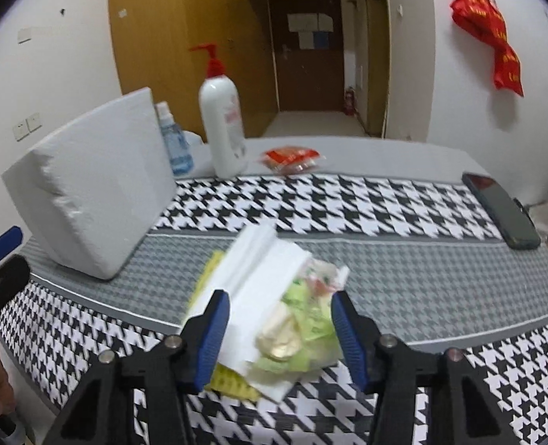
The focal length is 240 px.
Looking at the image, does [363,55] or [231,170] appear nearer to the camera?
[231,170]

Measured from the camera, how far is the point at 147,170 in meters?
0.257

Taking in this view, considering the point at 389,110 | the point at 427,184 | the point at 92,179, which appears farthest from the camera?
the point at 389,110

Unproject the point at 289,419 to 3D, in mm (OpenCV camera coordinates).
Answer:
(9, 120, 109)

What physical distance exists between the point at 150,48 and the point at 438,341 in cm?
169.7

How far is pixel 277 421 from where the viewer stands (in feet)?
0.357

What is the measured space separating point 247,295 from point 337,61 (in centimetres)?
381.3

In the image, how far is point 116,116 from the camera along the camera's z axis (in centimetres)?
19.3

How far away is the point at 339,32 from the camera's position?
257.9 centimetres

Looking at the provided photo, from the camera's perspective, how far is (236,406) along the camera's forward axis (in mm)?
118

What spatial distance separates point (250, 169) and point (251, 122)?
2.118 m

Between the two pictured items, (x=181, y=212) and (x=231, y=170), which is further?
(x=231, y=170)

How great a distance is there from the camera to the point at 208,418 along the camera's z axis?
111 mm

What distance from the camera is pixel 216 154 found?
0.320 meters

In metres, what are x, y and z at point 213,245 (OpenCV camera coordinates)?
(-0.062, 0.023, 0.238)

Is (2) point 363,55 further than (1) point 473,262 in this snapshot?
Yes

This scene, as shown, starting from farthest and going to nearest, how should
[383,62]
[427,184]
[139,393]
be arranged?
1. [383,62]
2. [427,184]
3. [139,393]

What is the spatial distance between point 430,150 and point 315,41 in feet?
11.439

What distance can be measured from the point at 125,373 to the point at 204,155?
0.433 metres

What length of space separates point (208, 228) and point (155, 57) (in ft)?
4.742

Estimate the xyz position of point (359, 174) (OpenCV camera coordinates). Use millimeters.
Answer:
(121, -70, 322)

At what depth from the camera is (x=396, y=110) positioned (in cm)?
149.1

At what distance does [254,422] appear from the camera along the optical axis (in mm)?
109
